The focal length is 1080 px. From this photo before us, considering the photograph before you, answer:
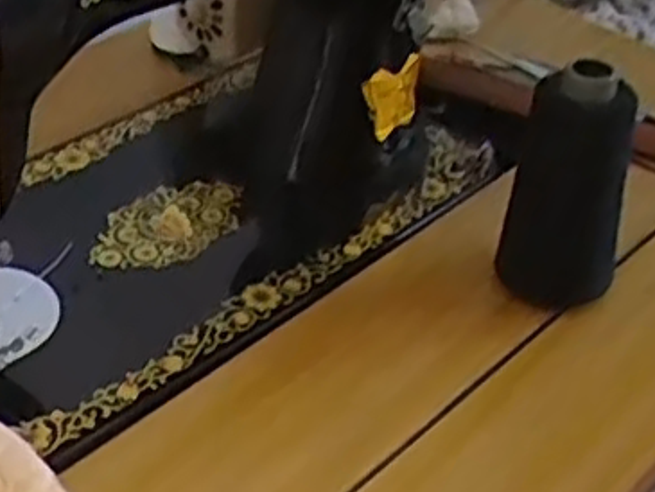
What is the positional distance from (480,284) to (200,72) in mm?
248

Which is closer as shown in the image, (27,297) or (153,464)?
(153,464)

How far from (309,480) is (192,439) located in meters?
0.052

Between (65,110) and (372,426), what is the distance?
35.1cm

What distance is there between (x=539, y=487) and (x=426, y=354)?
89mm

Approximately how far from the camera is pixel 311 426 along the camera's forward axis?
46.7 cm

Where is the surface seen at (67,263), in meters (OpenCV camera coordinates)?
(-0.125, 0.008, 0.514)

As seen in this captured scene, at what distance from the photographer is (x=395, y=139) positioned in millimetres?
623

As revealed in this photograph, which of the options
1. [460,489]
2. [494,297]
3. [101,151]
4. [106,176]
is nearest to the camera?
[460,489]

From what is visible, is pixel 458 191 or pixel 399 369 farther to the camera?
pixel 458 191

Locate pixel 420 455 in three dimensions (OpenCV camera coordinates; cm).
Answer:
(3.8, 8.4, 43.4)

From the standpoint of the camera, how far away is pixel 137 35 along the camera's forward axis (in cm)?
66.9

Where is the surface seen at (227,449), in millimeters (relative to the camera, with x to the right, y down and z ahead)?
(-42, 84, 445)

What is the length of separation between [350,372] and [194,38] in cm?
23.3

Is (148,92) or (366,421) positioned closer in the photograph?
(366,421)

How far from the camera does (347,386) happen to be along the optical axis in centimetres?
48.3

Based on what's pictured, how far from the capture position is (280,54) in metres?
0.572

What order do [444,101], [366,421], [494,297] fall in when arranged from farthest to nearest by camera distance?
[444,101] > [494,297] > [366,421]

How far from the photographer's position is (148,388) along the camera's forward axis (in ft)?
1.519

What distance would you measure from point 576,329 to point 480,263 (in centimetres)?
6.7

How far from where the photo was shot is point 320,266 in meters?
0.536

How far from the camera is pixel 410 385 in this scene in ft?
1.622

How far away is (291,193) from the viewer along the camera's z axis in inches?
24.84
